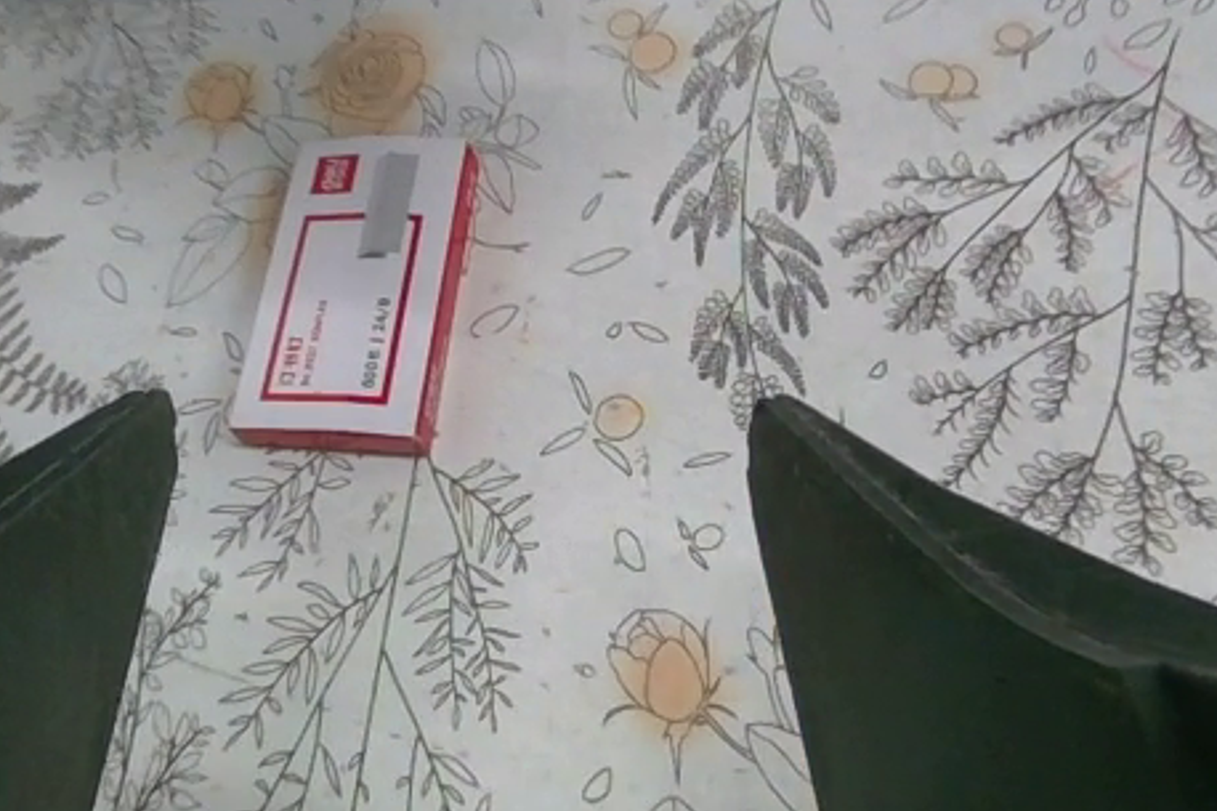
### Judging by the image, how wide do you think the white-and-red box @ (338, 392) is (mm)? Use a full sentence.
Side to side, the width of the white-and-red box @ (338, 392) is about 41 mm.

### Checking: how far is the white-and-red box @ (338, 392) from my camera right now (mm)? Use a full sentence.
From the look of it, the white-and-red box @ (338, 392) is 220 mm from the camera.

